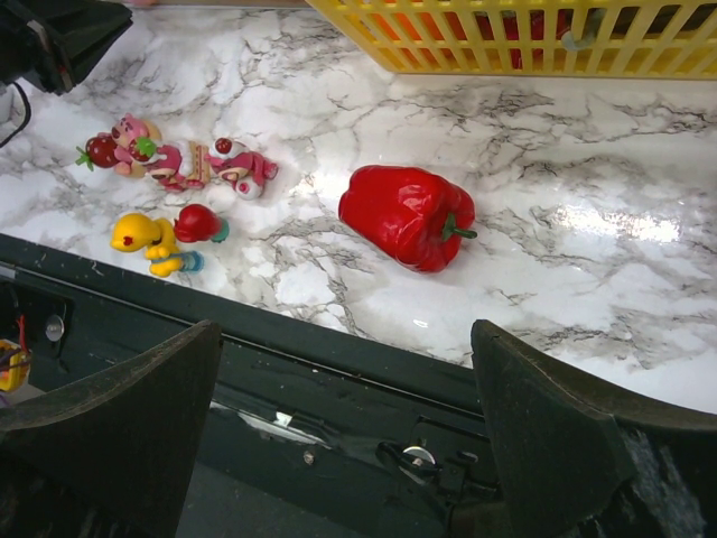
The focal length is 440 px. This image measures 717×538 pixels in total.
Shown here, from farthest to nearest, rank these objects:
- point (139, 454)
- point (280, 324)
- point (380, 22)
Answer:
point (280, 324) → point (380, 22) → point (139, 454)

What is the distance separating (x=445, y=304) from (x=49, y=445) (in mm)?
300

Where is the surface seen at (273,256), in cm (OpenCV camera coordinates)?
(-8.0, -1.4, 40.2)

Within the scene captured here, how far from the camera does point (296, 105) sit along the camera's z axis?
39.8cm

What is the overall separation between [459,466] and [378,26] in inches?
12.38

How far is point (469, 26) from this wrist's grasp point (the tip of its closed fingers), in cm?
19.5

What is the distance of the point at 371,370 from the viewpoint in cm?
36.9

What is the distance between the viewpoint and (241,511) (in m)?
0.41

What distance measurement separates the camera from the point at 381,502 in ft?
1.17

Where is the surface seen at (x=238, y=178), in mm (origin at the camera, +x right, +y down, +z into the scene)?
(-105, -79, 375)

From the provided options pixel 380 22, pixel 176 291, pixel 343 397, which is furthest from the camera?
pixel 176 291

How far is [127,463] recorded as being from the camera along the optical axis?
9.0 cm

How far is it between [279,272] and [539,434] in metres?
0.33

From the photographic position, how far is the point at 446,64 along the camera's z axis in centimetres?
32.0

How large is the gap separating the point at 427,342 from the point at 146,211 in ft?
1.06

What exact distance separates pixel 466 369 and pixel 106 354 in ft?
1.25

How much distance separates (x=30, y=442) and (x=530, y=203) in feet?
1.06

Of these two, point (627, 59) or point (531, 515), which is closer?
point (531, 515)

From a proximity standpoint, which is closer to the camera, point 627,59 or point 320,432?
point 627,59

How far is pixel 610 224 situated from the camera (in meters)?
0.30

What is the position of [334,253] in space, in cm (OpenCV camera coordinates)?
(-2.3, -1.5, 38.1)

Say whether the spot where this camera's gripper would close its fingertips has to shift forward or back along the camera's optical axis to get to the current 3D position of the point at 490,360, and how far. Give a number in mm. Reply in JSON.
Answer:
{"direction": "back", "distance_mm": 24}

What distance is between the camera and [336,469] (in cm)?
37.3

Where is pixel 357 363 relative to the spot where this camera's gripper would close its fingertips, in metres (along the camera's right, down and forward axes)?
(0.003, 0.058, 0.224)

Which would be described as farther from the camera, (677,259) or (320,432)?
(320,432)

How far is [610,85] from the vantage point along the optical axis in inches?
12.09

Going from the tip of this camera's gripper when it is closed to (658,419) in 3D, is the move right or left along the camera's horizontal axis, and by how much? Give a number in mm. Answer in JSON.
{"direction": "right", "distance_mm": 50}
